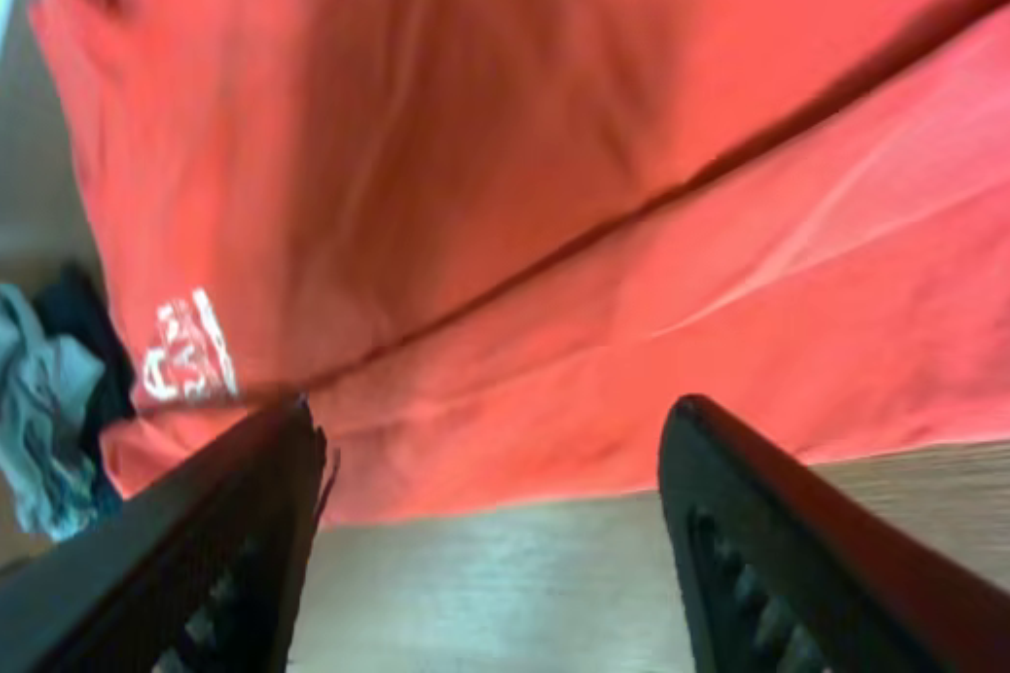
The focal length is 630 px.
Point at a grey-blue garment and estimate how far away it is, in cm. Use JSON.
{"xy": [36, 370], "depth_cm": 56.3}
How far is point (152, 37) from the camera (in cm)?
41.5
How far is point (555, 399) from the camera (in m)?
0.27
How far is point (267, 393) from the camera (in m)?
0.42
